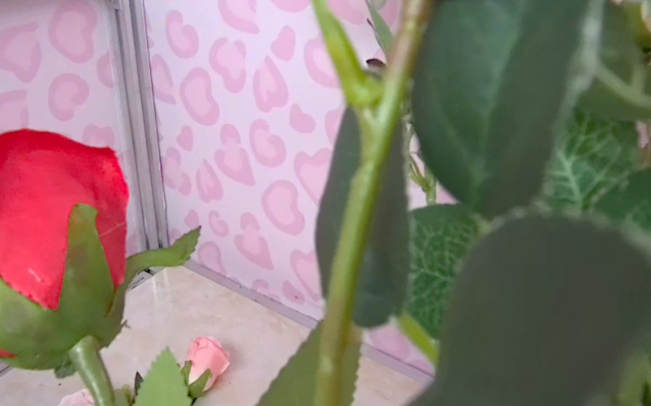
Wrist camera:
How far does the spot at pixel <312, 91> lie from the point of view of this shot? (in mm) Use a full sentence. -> Along the camera's viewing axis, the spot at pixel <312, 91> is 623mm out.
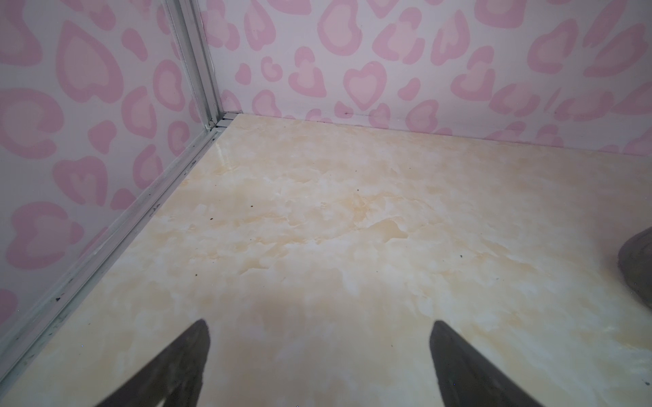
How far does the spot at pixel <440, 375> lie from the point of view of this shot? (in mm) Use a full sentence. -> Along the camera's viewing axis, the spot at pixel <440, 375> is 87mm out.
